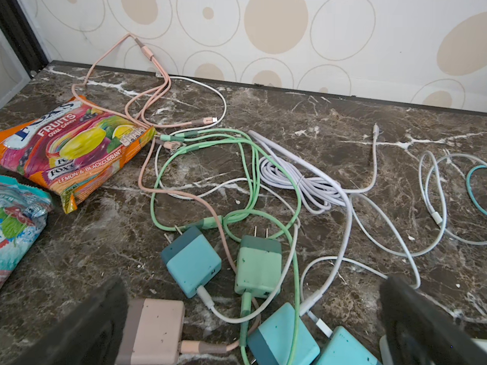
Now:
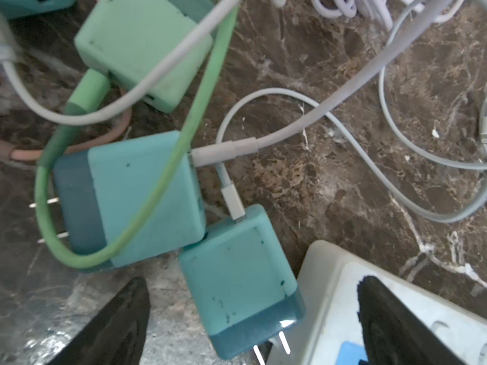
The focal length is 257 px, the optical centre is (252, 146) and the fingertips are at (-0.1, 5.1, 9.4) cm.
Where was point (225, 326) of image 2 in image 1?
out of view
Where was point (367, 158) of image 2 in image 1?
[380, 274]
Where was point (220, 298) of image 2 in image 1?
out of view
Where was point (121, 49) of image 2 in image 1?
[256, 278]
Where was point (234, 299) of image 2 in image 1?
out of view
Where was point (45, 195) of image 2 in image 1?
[248, 360]
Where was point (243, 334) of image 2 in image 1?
out of view
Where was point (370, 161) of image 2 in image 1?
[382, 275]
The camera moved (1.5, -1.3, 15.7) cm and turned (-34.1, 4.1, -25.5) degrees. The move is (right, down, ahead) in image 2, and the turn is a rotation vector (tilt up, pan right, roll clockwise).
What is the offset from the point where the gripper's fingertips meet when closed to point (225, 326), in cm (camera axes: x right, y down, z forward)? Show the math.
In image 1: out of view, so can't triangulate
Estimated depth ≈ 10.1 cm
Right of the camera ≈ -1.0 cm
Down from the camera ≈ 6.7 cm
From the fingertips = (right, down, depth) − fingertips = (-1.0, 6.7, 10.1) − (-0.1, 5.1, 9.4) = (-0.9, 1.6, 0.7) cm
Between the fingers? maybe
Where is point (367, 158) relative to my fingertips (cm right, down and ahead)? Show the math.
In image 1: (380, 274)
Lens distortion: small, but non-square pixels can throw off triangulation
Estimated depth ≈ 14.1 cm
Right of the camera = (x − centre x) × depth ÷ focal length = (367 − 252) × 14.1 ÷ 257 = 6.3 cm
Down from the camera = (y − centre y) × depth ÷ focal length = (158 − 146) × 14.1 ÷ 257 = 0.7 cm
From the fingertips = (right, down, depth) − fingertips = (6.3, 0.7, 14.1) − (-0.1, 5.1, 9.4) = (6.4, -4.4, 4.7) cm
Between the fingers? no
